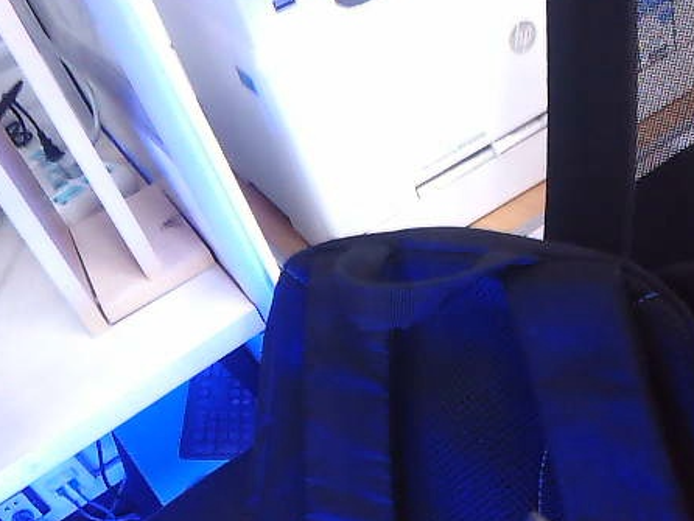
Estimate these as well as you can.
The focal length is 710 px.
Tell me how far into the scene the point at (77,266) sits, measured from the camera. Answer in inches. about 24.7 inches
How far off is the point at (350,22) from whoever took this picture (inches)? about 20.4 inches
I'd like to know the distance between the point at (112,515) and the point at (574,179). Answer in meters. about 1.215 meters
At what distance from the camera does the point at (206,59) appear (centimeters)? about 64.3 centimeters
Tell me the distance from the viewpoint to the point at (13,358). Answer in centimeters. about 63.0 centimeters
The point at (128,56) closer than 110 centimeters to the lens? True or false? true
